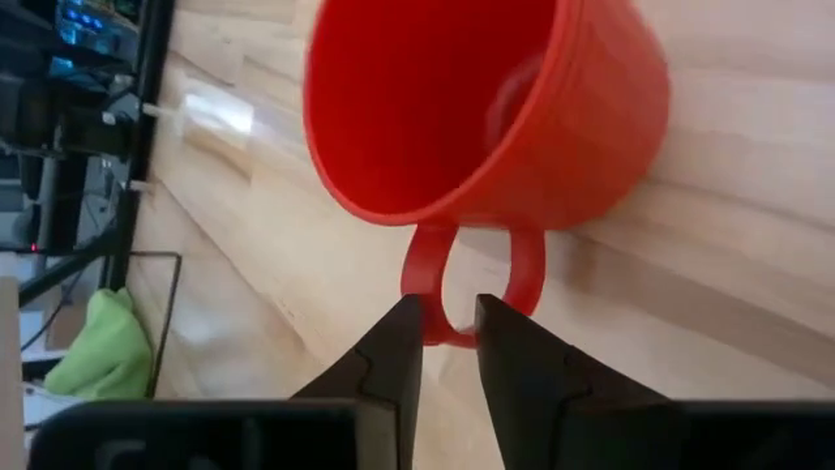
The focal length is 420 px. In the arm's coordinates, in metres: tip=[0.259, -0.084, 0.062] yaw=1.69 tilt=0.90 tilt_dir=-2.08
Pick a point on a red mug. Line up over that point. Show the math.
Red mug: at (488, 102)
Spot straight below the gripper: (577, 303)
Offset right in the picture ≈ -0.024 m
Offset up in the picture ≈ 0.079 m
Picture right, in the arm's axes = (cos(yaw), sin(yaw)) = (cos(1.69), sin(1.69)) = (-0.119, 0.993)
Picture up, in the arm's axes = (-sin(yaw), cos(yaw)) = (-0.993, -0.119)
Move = offset right × picture right + offset up × picture up = -0.024 × (-0.119, 0.993) + 0.079 × (-0.993, -0.119) = (-0.076, -0.033) m
Target = tip + move = (0.259, -0.084) + (-0.076, -0.033) = (0.183, -0.117) m
Distance to move = √((-0.076)² + (-0.033)²) = 0.083 m
Lined up to begin with (within 0.02 m)? 0.083 ≥ 0.02, so no
